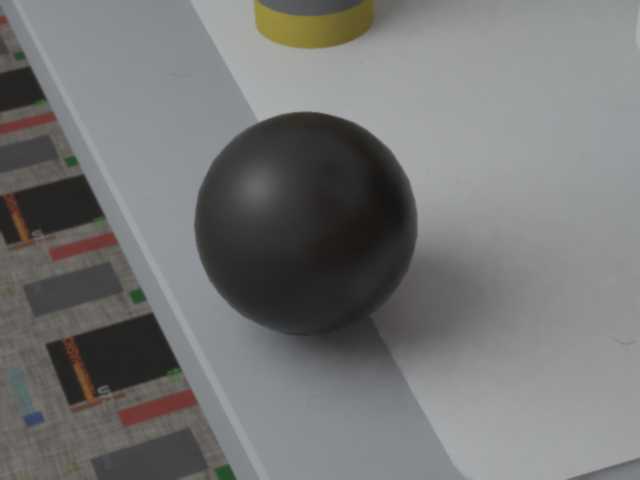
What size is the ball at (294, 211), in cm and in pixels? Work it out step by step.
Real span: about 6.5 cm
Opposite edges: (227, 144), (384, 302)
Span in pixels = sqrt((384 - 227)^2 + (302 - 144)^2) = 223 px
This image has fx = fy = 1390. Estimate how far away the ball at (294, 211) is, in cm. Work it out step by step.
Distance = focal length * real span / span in pixels = 1390 * 6.5 / 223 = 40.5 cm
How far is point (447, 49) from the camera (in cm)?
55.8
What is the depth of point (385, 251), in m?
0.39
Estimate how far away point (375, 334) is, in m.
0.43
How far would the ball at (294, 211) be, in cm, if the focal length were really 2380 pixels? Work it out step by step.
Distance = focal length * real span / span in pixels = 2380 * 6.5 / 223 = 69.4 cm
